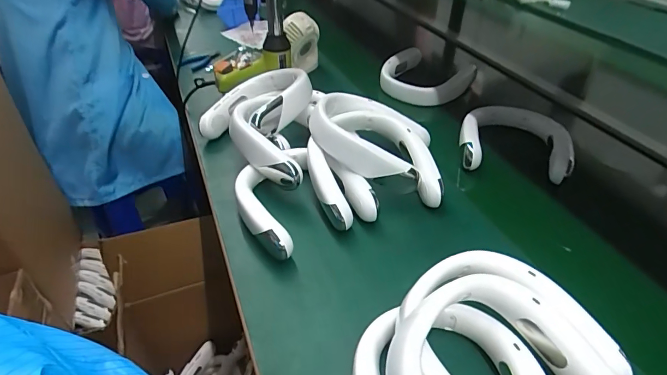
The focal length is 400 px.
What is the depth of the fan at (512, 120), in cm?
77.4
